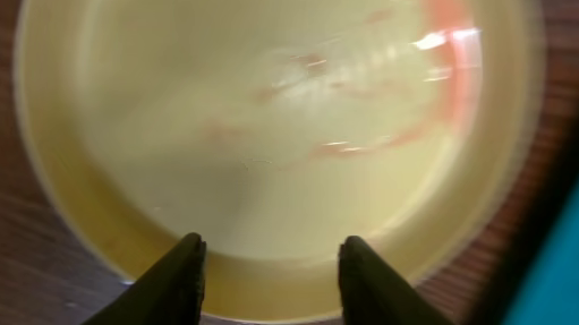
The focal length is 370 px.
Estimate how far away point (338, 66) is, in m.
0.141
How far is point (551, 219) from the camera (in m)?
0.161
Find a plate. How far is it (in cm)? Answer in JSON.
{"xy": [278, 65], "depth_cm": 14.0}
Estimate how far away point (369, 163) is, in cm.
15.0
